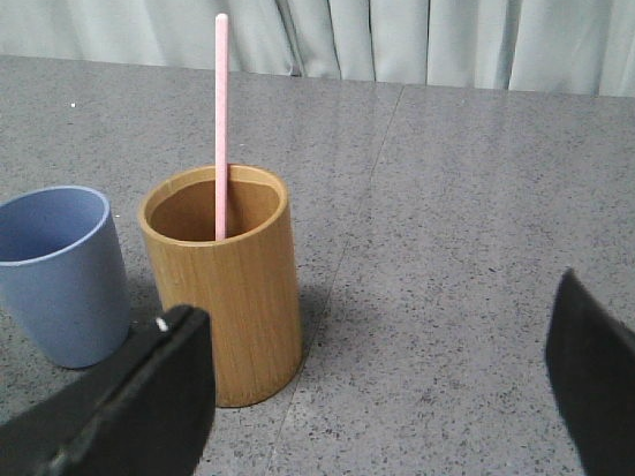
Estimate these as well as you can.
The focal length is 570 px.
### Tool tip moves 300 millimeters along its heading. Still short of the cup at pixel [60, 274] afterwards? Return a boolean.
False

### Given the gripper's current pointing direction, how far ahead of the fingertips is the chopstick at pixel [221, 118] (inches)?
8.9 inches forward.

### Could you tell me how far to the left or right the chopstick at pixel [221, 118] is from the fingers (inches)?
Something like 3.5 inches left.

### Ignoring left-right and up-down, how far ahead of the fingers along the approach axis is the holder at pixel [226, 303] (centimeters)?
It's 17.0 centimeters.

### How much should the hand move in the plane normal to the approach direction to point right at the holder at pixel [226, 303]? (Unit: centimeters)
To center the holder at pixel [226, 303] on the tool axis, the gripper moves 8.0 centimeters left and 9.8 centimeters down.

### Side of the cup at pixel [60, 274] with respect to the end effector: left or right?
For the cup at pixel [60, 274], it's left.

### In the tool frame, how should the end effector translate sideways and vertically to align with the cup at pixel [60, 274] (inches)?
In the gripper frame, pointing the fingers straight at the cup at pixel [60, 274] calls for a shift of 7.1 inches left and 3.7 inches down.

